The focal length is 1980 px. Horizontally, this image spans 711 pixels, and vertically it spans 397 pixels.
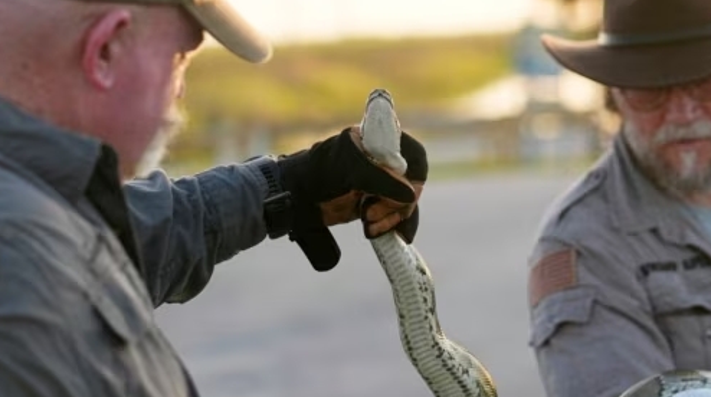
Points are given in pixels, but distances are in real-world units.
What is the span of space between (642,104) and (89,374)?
2351 mm

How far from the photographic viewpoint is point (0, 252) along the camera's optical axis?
2.68m

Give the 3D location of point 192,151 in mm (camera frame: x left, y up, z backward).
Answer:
(3584, 1026, -43703)

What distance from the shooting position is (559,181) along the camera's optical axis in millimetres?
32612

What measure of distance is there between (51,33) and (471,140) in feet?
160

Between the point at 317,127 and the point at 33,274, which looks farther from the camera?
the point at 317,127

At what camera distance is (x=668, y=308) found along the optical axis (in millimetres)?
4503

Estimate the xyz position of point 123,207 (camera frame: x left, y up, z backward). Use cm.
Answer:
(35, -1, -299)

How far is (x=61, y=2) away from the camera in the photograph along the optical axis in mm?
2927

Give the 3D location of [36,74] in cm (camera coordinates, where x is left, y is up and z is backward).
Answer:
(47, 18, -294)

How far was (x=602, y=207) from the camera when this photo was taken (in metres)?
4.70

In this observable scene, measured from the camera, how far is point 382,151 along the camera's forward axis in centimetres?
379

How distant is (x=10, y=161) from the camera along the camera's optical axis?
2.85m

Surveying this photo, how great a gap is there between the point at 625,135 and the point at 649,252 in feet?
1.16

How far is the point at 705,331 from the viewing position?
4.51 metres

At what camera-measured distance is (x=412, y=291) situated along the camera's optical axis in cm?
378

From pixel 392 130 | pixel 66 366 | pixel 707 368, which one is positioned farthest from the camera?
pixel 707 368

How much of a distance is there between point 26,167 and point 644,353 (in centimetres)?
194

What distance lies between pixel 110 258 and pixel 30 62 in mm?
321

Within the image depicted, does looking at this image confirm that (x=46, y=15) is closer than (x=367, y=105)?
Yes

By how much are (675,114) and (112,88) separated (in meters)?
2.05

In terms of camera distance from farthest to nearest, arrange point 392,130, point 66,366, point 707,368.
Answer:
point 707,368 → point 392,130 → point 66,366
